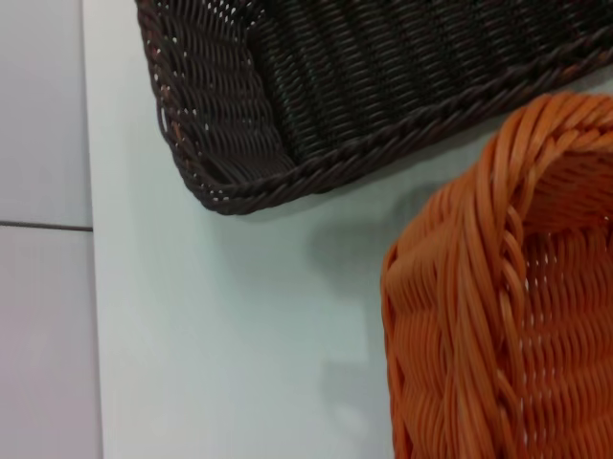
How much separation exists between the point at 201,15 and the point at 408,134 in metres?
0.190

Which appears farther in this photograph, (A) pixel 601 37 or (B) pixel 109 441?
(B) pixel 109 441

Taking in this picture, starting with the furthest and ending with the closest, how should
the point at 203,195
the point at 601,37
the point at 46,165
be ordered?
the point at 46,165 → the point at 203,195 → the point at 601,37

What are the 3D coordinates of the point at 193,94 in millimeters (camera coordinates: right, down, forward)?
(-64, -84, 355)

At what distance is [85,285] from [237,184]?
229 millimetres

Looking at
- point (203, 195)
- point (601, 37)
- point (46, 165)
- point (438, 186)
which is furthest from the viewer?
point (46, 165)

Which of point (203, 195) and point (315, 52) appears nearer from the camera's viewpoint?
point (203, 195)

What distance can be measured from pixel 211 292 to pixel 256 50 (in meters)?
0.181

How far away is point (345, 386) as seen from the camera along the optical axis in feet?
1.280

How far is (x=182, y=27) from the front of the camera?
37.3 centimetres

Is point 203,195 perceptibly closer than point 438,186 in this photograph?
Yes

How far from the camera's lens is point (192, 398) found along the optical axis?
443 mm

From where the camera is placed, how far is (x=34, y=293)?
0.435m

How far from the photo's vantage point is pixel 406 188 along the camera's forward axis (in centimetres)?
37.8

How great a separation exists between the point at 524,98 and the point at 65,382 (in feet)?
1.246

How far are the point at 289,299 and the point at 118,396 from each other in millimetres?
175

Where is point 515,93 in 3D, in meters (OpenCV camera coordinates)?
(0.095, -0.062, 0.260)

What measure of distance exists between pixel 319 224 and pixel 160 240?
0.452 feet

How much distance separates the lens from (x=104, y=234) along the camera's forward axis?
0.487m

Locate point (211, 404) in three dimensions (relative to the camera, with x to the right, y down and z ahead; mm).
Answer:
(-66, 128, 436)

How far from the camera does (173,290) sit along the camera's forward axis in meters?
0.455

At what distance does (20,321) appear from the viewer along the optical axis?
0.421 meters

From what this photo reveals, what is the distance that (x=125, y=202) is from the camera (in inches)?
18.87
